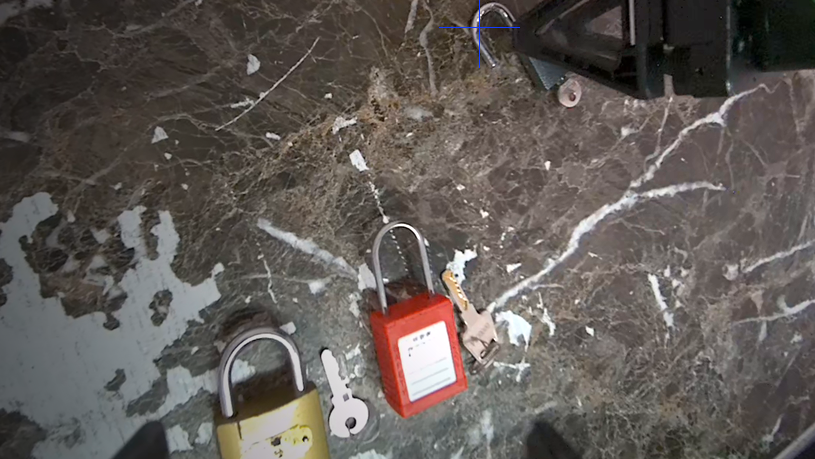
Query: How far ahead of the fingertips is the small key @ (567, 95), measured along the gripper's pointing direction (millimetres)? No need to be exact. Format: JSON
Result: {"answer_mm": 226}
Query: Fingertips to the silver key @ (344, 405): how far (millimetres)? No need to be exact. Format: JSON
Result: {"answer_mm": 166}
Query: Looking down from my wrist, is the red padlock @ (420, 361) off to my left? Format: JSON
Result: {"answer": false}
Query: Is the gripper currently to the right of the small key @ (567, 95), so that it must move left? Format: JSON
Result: {"answer": false}
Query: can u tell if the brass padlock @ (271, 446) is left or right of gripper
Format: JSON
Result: {"answer": "left"}
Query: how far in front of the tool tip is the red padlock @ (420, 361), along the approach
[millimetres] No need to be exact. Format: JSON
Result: {"answer_mm": 115}
